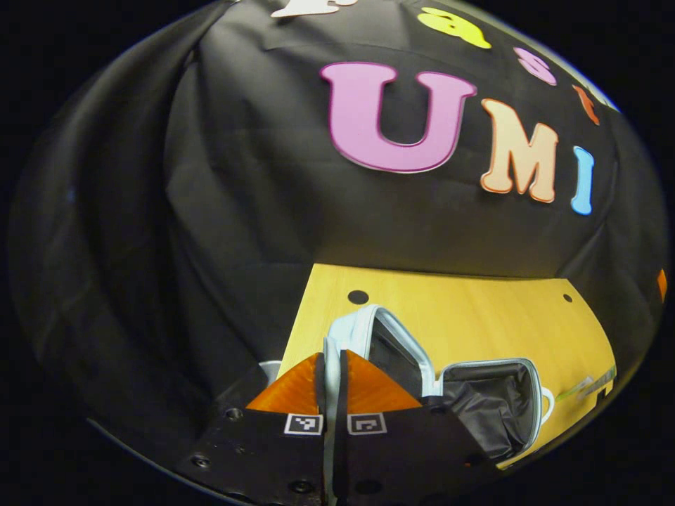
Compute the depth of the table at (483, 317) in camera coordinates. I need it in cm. That's 49.6 cm.
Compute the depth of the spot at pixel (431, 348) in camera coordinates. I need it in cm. That's 42.3 cm.
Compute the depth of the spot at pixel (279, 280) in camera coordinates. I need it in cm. That's 69.5 cm.
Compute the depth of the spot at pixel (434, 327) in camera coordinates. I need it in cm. That's 47.9 cm.
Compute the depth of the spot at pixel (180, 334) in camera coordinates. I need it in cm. That's 51.1 cm.
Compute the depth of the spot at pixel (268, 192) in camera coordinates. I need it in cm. That's 51.9 cm.
